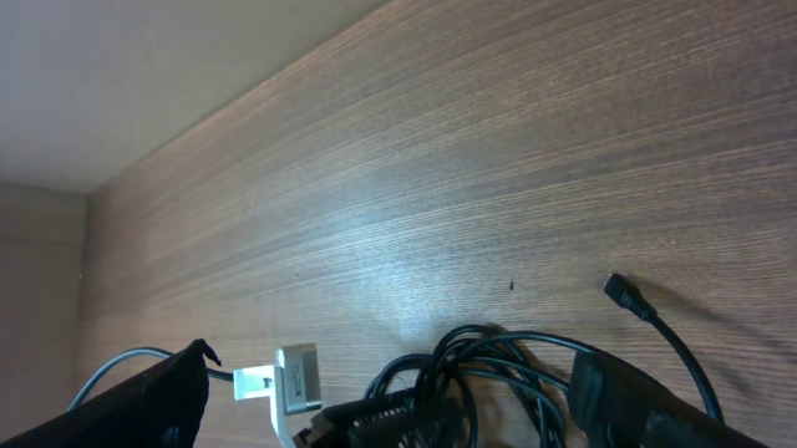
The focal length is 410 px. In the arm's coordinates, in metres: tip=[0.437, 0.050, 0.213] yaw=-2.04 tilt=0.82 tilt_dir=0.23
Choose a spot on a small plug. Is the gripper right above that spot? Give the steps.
Small plug: at (620, 290)
Where the gripper would land: (579, 319)
Offset right in the picture ~ 0.027 m
Offset up in the picture ~ 0.019 m
Picture right, in the arm's axes = (cos(yaw), sin(yaw)) = (cos(-2.04), sin(-2.04)) = (-0.452, -0.892)
Picture up, in the arm's axes = (-sin(yaw), cos(yaw)) = (0.892, -0.452)
Move = offset right * picture right + offset up * picture up = 0.027 * (-0.452, -0.892) + 0.019 * (0.892, -0.452) = (0.005, -0.033) m
Target = tip + move = (0.437, 0.050) + (0.005, -0.033) = (0.442, 0.017) m
Length of the move = sqrt(0.005**2 + (-0.033)**2) = 0.033 m
Lined up (within 0.02 m)? 0.033 >= 0.02, so no
